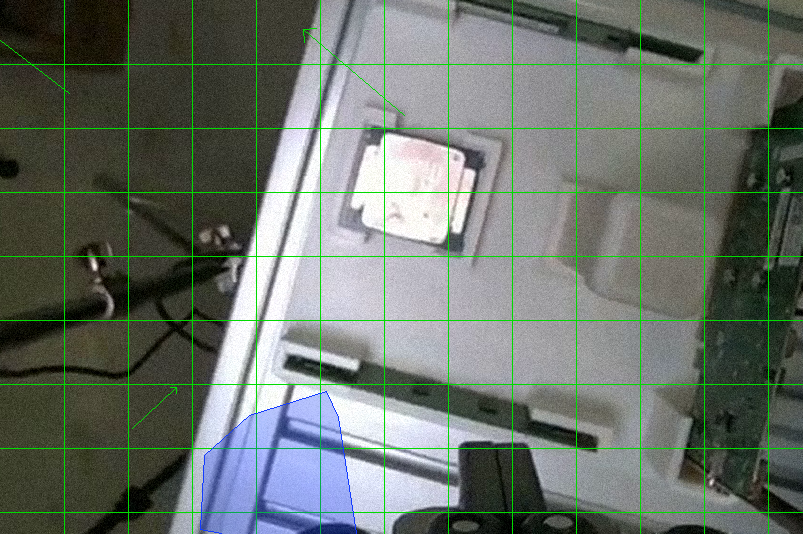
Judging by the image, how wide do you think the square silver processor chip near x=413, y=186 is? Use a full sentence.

A gripper closing on the square silver processor chip near x=413, y=186 needs an opening of about 5.2 cm.

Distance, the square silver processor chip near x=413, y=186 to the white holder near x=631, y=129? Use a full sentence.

Taking depth into account, the square silver processor chip near x=413, y=186 and the white holder near x=631, y=129 are 10.0 cm apart.

